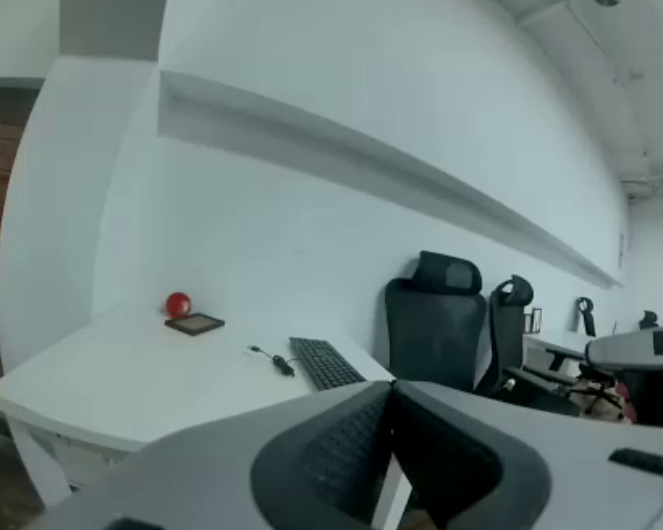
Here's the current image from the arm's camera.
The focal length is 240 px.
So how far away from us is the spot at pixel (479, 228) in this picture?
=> About 120.7 cm
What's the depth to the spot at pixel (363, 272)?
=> About 98.7 cm
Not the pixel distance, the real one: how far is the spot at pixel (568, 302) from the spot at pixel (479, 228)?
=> About 196.4 cm
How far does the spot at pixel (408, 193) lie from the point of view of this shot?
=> About 101.9 cm
